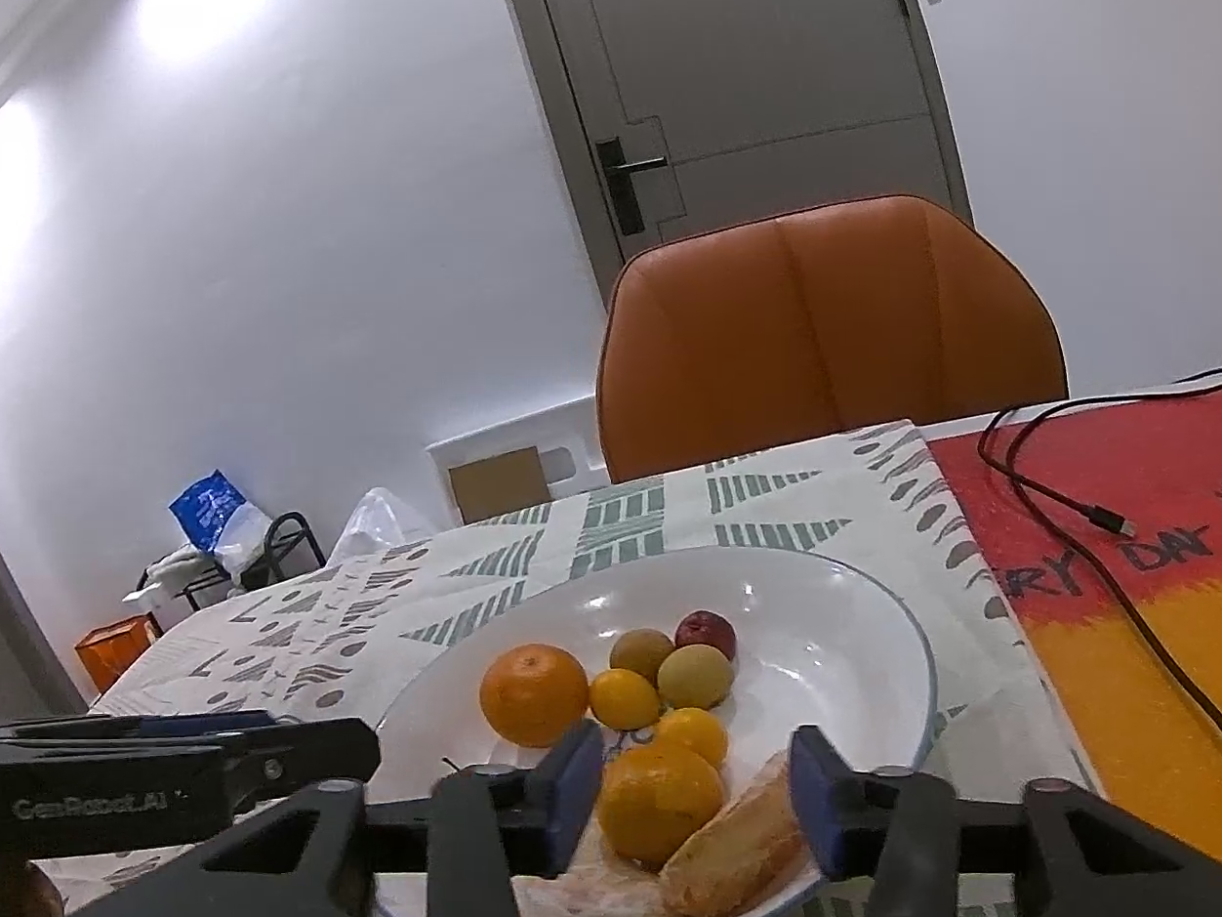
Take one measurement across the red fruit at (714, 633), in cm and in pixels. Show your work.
Real span ≈ 2.4 cm
Endpoints: (678, 625), (736, 639)
Span in the image = √((736 - 678)² + (639 - 625)²) = 60 px
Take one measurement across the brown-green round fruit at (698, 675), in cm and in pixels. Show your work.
Real span ≈ 2.9 cm
Endpoints: (658, 675), (733, 675)
Span in the image = 733 - 658 = 75 px
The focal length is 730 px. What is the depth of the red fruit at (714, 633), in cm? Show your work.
Depth = focal length · real span / span in the image = 730 · 2.4 / 60 = 29.2 cm
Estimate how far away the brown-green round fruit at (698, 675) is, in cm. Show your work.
Depth = focal length · real span / span in the image = 730 · 2.9 / 75 = 28.2 cm
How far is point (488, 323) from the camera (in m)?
1.66
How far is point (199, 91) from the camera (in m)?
1.31
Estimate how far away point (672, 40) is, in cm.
133.9
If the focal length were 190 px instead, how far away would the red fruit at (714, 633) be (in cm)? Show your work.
Depth = focal length · real span / span in the image = 190 · 2.4 / 60 = 7.6 cm
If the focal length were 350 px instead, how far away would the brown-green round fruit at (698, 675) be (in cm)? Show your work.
Depth = focal length · real span / span in the image = 350 · 2.9 / 75 = 13.5 cm
